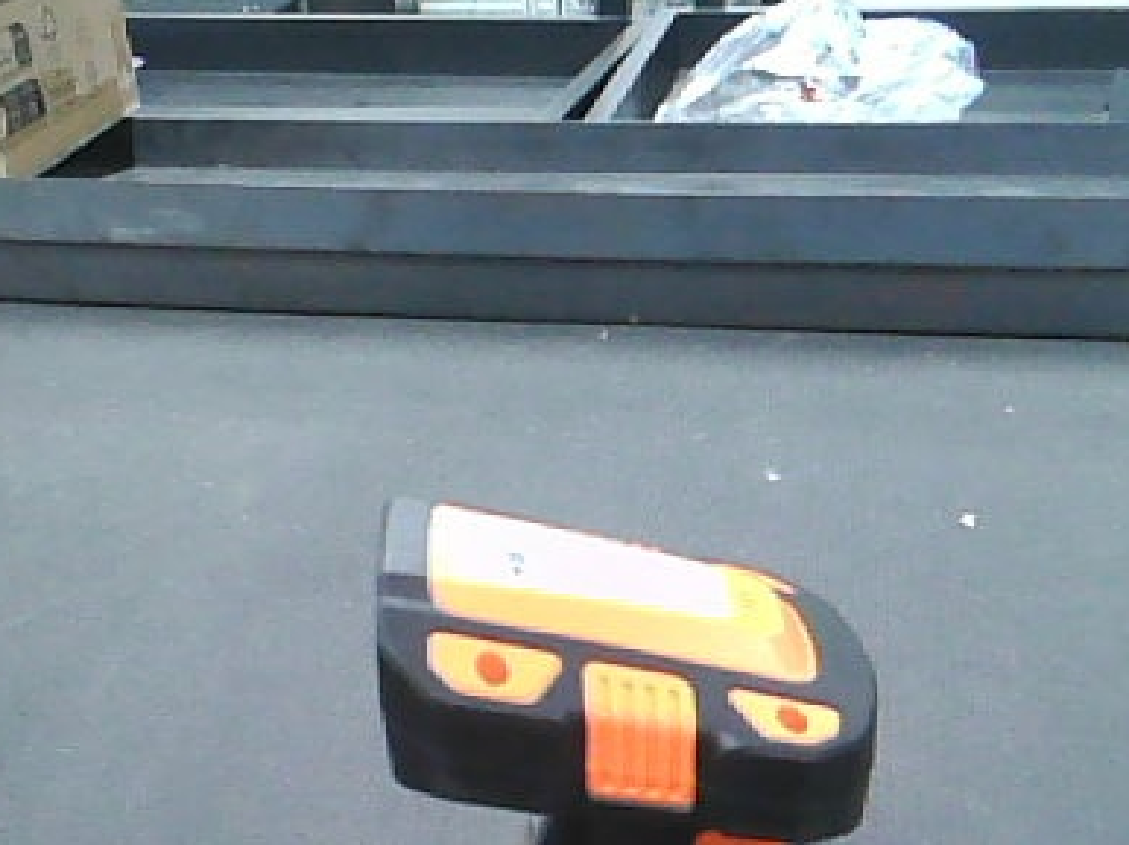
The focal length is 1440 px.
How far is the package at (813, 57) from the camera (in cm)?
151.6
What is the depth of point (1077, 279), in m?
0.786
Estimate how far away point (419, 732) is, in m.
0.264
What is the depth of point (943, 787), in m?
0.494
